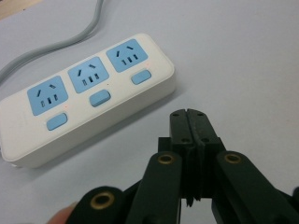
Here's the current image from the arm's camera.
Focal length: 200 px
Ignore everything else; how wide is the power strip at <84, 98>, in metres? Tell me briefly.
A gripper closing on the power strip at <84, 98> needs an opening of about 0.074 metres.
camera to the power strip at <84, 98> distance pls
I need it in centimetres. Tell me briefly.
In this image, the depth of the power strip at <84, 98> is roughly 18.6 centimetres.
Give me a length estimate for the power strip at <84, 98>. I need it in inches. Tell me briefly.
Judging from the image, the power strip at <84, 98> is about 6.6 inches long.
